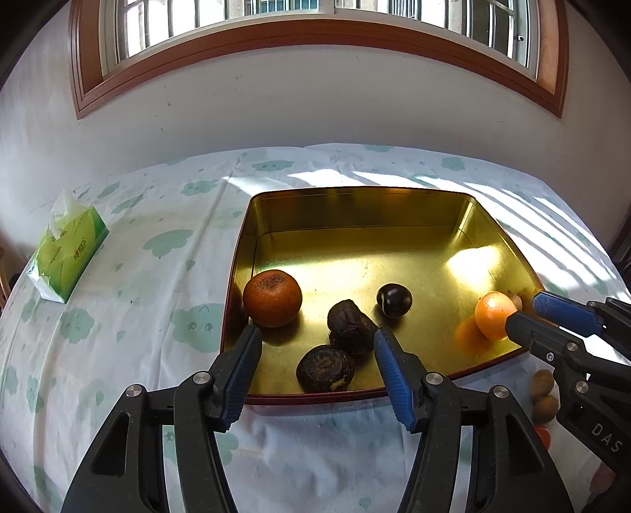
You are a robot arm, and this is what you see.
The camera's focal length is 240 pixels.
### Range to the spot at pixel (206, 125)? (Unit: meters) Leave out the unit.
0.483

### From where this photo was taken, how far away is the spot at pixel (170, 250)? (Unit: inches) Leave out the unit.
9.2

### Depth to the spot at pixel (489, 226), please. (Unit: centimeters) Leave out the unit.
20.1

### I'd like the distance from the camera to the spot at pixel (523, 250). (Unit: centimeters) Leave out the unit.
23.5

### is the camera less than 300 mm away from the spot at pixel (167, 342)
yes

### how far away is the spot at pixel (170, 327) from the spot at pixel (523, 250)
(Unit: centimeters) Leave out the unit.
40.7

